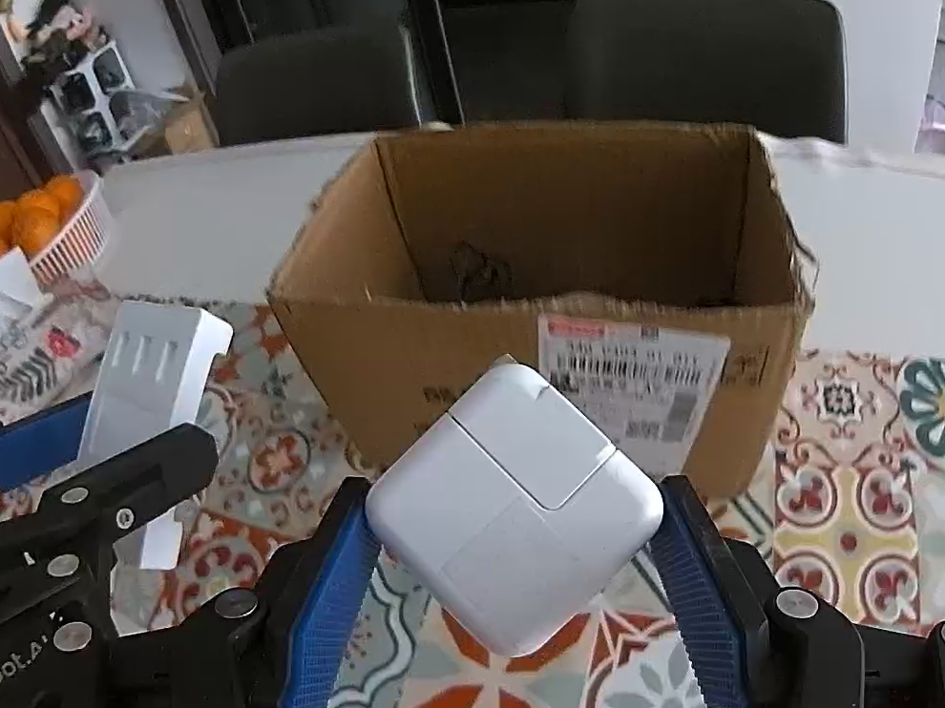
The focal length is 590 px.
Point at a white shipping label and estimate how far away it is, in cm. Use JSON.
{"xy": [646, 385], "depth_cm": 24.8}
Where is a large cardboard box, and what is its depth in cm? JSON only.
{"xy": [572, 247], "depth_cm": 38.6}
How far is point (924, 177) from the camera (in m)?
0.496
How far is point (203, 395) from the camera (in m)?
0.439
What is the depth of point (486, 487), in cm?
10.4
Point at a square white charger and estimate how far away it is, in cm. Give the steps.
Pixel: (514, 506)
Edge pixels: (431, 426), (597, 592)
Apparent size = √((597 − 431)² + (592 − 426)²) = 235 px
True size ≈ 4.3 cm
Distance from the camera = focal length × true size / apparent size = 590 × 4.3 / 235 = 10.8 cm
